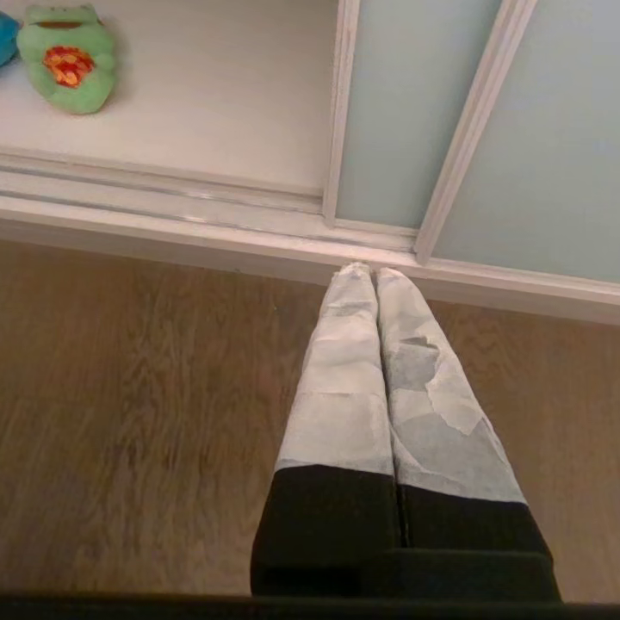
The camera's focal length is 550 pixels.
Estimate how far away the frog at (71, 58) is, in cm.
77.7
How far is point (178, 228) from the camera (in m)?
0.781
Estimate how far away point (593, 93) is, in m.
0.487
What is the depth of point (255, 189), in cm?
81.1
